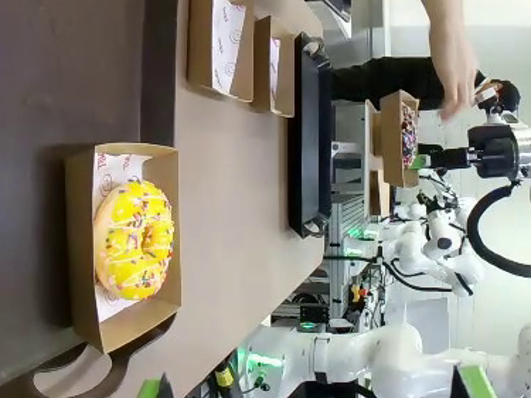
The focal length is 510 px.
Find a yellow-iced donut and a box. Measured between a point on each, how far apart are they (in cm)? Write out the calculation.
Yellow-iced donut: at (132, 224), depth ≈ 36.4 cm
Box: at (106, 334), depth ≈ 34.9 cm
Offset across the image ≈ 8.3 cm
Depth offset = 36.4 - 34.9 = 1.5 cm
Distance = sqrt(offset across the image^2 + depth offset^2) = sqrt(8.3^2 + 1.5^2) = 8.4 cm
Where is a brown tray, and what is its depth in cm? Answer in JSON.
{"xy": [41, 4], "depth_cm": 29.4}
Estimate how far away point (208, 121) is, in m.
0.599
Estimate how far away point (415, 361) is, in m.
1.037
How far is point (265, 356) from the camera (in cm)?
109.9
